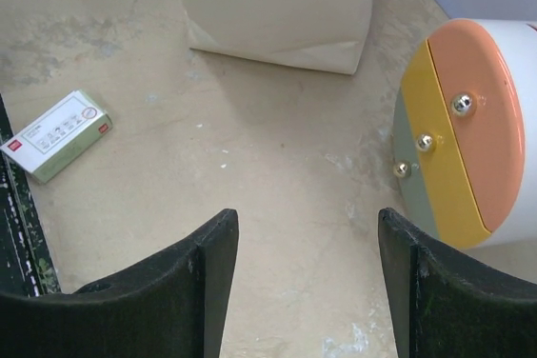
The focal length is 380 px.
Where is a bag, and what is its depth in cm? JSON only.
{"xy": [280, 3], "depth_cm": 45.9}
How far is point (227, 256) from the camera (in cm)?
12.8
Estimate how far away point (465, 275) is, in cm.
8.1
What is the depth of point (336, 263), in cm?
47.8
